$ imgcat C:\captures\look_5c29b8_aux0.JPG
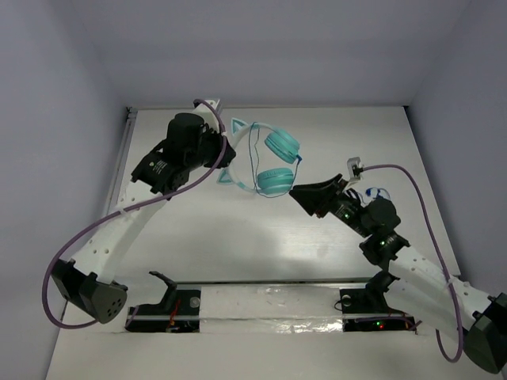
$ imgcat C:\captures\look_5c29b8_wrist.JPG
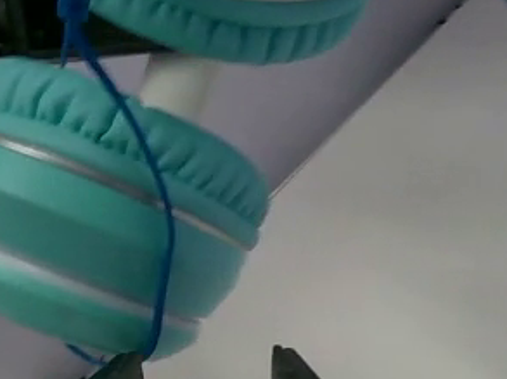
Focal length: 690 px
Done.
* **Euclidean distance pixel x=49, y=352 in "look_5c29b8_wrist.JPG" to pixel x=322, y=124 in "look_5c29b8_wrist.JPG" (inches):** 17.3
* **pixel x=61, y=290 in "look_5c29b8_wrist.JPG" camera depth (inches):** 5.3
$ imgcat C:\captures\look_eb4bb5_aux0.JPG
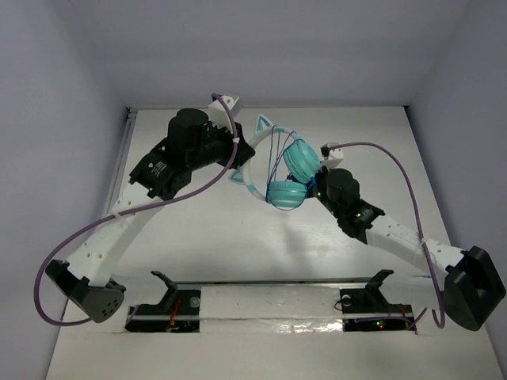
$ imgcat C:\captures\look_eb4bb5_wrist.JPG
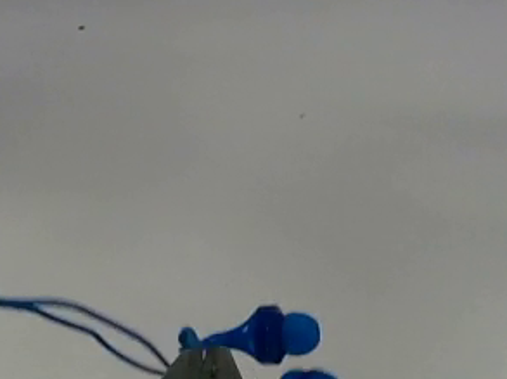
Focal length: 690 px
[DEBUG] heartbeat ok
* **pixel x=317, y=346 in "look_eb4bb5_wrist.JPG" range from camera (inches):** 13.0
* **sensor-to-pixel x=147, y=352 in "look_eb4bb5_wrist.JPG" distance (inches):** 14.4
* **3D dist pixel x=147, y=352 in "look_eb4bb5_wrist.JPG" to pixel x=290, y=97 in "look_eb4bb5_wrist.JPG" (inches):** 6.6
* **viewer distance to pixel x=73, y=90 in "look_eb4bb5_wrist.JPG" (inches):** 19.3
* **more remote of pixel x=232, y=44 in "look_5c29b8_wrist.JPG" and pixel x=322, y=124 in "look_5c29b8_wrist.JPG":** pixel x=322, y=124 in "look_5c29b8_wrist.JPG"
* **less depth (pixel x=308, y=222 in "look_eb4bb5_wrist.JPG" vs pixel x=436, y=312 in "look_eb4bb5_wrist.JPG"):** pixel x=436, y=312 in "look_eb4bb5_wrist.JPG"
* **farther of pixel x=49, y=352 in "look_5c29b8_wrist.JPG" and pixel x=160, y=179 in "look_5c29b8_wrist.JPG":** pixel x=49, y=352 in "look_5c29b8_wrist.JPG"
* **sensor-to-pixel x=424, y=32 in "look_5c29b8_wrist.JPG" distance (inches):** 36.4
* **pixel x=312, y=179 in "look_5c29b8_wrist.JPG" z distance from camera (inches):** 30.5
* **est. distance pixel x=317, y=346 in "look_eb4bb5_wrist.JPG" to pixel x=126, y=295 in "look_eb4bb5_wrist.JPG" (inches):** 4.7
